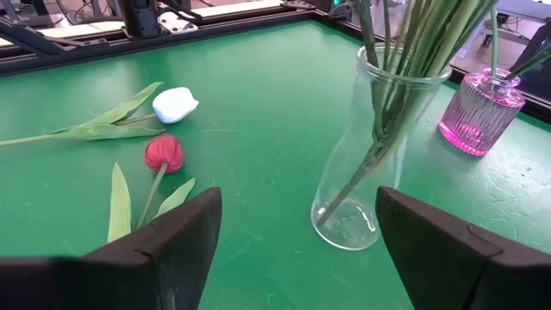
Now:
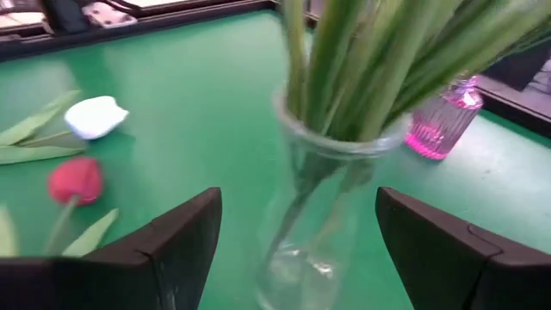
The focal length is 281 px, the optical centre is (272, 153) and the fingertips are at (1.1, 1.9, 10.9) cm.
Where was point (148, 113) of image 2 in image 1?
[215, 103]
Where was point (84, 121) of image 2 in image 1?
[167, 107]
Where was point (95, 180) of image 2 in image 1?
[179, 153]
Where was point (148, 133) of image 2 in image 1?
[217, 119]
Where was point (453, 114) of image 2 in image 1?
[493, 114]
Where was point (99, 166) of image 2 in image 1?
[181, 143]
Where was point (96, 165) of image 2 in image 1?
[180, 141]
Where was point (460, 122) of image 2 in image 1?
[499, 122]
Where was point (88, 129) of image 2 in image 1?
[168, 114]
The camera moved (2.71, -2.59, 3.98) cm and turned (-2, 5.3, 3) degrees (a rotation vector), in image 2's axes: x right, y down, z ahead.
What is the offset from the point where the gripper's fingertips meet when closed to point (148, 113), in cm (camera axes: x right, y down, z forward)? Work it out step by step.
In image 1: (215, 103)
Lens distortion: small
Without the rotation = (215, 103) rotated by (2, -5.3, -3) degrees = (184, 95)
Parallax in x = 184 − 148 = 36 px
Pixels from centre = 184 − 272 = -88 px
Depth = (focal length × move right − pixels from centre × move ahead) / parallax = (281 × 2.71 − (-88) × 3.98) / 36 = (761.51 − (-350.24)) / 36 = 1111.75 / 36 = 30.9 cm
Right of the camera ≈ -13.7 cm
Down from the camera ≈ -4.5 cm
Offset = (right, down, depth) − fingertips = (-13.7, -4.5, 30.9) − (1.1, 1.9, 10.9) = (-14.8, -6.4, 20.0) cm
Would closing now pinch that exact spot? no
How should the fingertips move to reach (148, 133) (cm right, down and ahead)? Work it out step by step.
In image 1: (217, 119)
Lens distortion: small
Without the rotation = (217, 119) rotated by (2, -5.3, -3) degrees = (187, 112)
Parallax in x = 187 − 148 = 39 px
Pixels from centre = 187 − 272 = -85 px
Depth = (focal length × move right − pixels from centre × move ahead) / parallax = (281 × 2.71 − (-85) × 3.98) / 39 = (761.51 − (-338.3)) / 39 = 1099.81 / 39 = 28.2 cm
Right of the camera ≈ -12.6 cm
Down from the camera ≈ -2.0 cm
Offset = (right, down, depth) − fingertips = (-12.6, -2.0, 28.2) − (1.1, 1.9, 10.9) = (-13.7, -3.9, 17.3) cm
Would closing now pinch that exact spot? no
